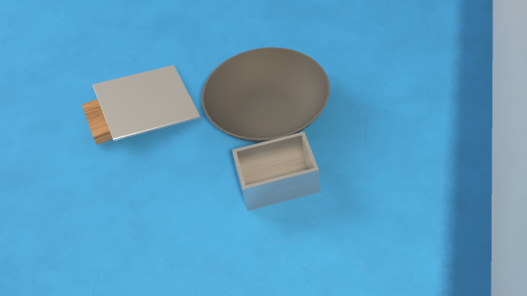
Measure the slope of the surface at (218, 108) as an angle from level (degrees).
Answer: 42
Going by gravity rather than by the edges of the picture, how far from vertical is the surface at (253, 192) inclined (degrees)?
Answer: 0
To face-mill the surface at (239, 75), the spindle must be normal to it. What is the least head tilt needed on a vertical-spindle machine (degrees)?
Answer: 44
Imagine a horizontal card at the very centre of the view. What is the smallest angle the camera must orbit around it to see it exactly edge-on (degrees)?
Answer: 50
